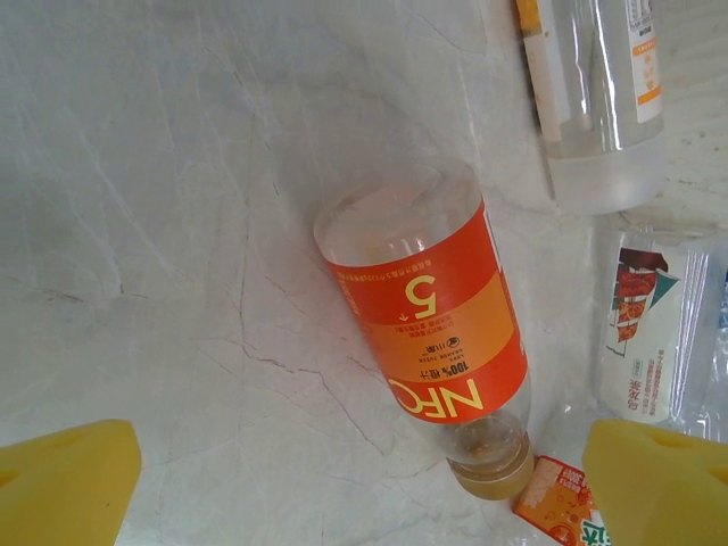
Depth-wise, along the approach, the orange label @ x=427, y=330 lies in front of the fingers by 5.4 cm.
Measured against the claw, the orange label @ x=427, y=330 lies right.
